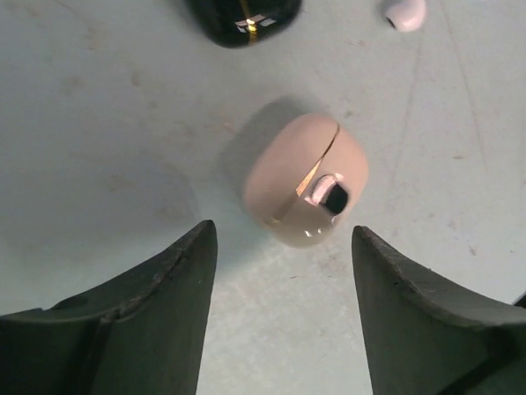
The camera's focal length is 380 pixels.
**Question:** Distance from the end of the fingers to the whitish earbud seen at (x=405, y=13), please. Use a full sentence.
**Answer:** Right now, the whitish earbud seen at (x=405, y=13) is 4.5 in from the gripper tips.

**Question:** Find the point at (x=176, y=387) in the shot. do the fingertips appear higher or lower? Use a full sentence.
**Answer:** The fingertips are higher in the shot.

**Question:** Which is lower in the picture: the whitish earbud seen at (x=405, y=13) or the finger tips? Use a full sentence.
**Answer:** In the picture, the finger tips appear lower than the whitish earbud seen at (x=405, y=13).

